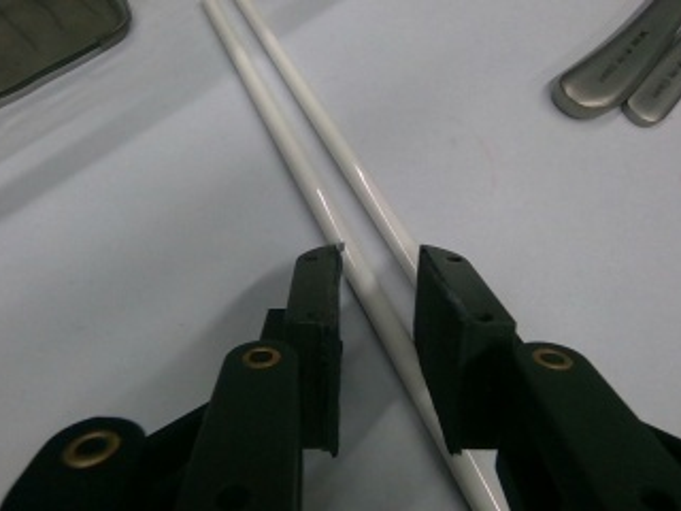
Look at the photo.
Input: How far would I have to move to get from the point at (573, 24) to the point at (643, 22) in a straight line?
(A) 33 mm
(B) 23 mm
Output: B
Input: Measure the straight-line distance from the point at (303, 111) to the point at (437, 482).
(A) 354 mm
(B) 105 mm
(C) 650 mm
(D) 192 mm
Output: B
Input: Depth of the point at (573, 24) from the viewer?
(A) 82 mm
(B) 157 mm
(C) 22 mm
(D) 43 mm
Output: B
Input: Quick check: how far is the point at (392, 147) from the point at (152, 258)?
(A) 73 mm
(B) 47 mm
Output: A
